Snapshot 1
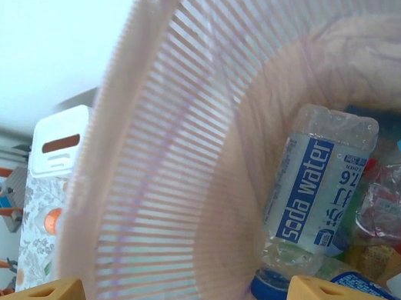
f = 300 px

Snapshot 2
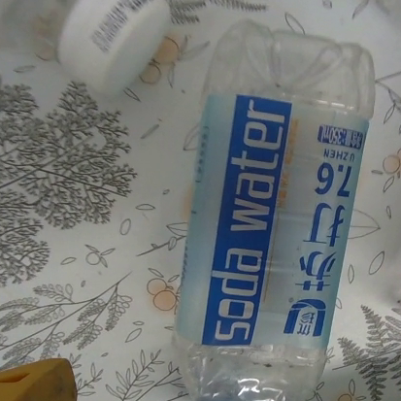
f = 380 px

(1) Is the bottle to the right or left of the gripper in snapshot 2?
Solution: Right
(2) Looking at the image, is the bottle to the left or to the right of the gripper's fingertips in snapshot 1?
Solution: Right
